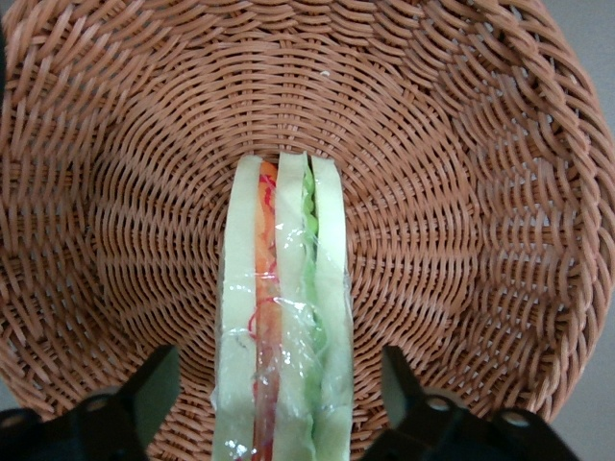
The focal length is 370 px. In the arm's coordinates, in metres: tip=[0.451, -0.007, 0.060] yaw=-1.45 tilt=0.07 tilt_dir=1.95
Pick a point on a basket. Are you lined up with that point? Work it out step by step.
Basket: pixel (461, 192)
Spot straight below the gripper: (282, 354)
Error right in the picture ~ 0.088 m
Error up in the picture ~ 0.067 m
Picture right, in the arm's axes = (cos(yaw), sin(yaw)) = (cos(-1.45), sin(-1.45)) = (0.121, -0.993)
Picture up, in the arm's axes = (-sin(yaw), cos(yaw)) = (0.993, 0.121)
Move = error right * picture right + error up * picture up = 0.088 * (0.121, -0.993) + 0.067 * (0.993, 0.121) = (0.077, -0.079) m
New position = tip + move = (0.451, -0.007) + (0.077, -0.079) = (0.528, -0.086) m
Length of the move = sqrt(0.077**2 + (-0.079)**2) = 0.110 m
Lined up (within 0.02 m)? 0.110 >= 0.02, so no
